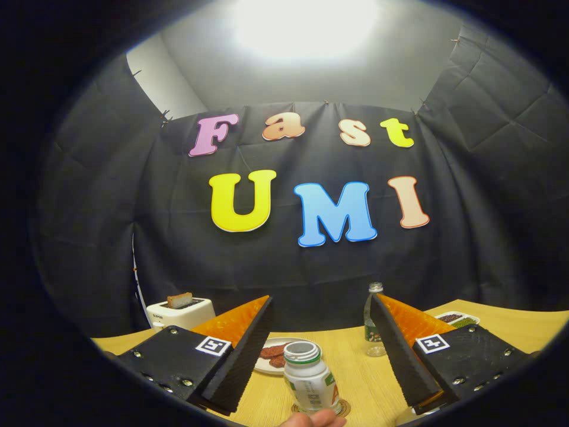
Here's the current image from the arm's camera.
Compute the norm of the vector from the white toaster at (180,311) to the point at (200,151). 75.6 cm
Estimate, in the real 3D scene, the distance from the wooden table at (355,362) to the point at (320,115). 102.2 cm
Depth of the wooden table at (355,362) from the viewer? 26.7 cm
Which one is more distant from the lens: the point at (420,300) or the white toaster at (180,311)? the point at (420,300)
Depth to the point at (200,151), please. 81.3 cm
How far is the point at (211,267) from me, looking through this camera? 66.7 cm
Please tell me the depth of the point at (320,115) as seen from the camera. 78.9 cm
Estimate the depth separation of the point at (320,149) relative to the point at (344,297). 15.0 cm
